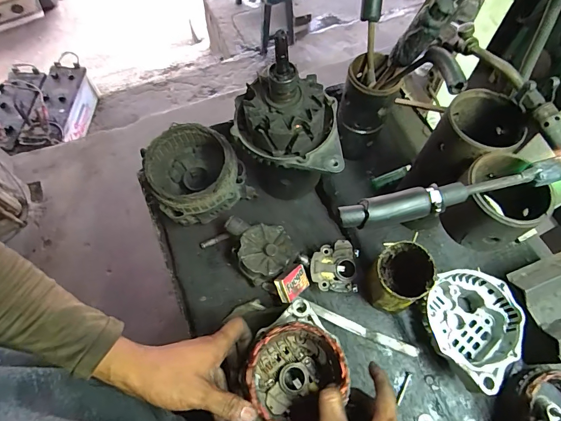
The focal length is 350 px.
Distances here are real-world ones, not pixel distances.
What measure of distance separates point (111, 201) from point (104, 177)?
6.62 inches

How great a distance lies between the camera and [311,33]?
2.617m

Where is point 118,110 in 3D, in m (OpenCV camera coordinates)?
(-0.994, -0.618, 2.219)

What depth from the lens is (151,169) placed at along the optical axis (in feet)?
1.775

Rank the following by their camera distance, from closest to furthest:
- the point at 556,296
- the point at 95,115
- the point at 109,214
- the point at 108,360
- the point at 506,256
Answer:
1. the point at 108,360
2. the point at 556,296
3. the point at 506,256
4. the point at 109,214
5. the point at 95,115

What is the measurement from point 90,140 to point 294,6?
5.589 feet

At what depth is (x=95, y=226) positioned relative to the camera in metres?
1.544

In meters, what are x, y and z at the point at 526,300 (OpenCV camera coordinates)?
(0.324, 0.119, 0.451)

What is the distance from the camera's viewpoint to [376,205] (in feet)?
1.097

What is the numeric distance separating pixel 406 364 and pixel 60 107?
2.098m

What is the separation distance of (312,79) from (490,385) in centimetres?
43.2

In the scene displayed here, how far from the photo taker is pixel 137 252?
4.996 feet

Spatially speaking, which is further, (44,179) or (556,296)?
(44,179)

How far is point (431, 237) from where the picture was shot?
0.581 metres

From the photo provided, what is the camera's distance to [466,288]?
19.72 inches

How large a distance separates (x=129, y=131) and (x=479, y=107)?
1.718 m

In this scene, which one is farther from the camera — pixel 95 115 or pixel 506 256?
pixel 95 115

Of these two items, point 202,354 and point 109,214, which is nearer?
point 202,354

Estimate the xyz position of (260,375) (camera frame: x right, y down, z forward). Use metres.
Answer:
(-0.024, 0.207, 0.444)

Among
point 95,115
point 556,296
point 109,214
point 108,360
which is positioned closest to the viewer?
point 108,360

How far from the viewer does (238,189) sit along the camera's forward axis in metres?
0.557

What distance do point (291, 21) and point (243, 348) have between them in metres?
2.596

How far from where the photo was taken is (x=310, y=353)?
46.0cm
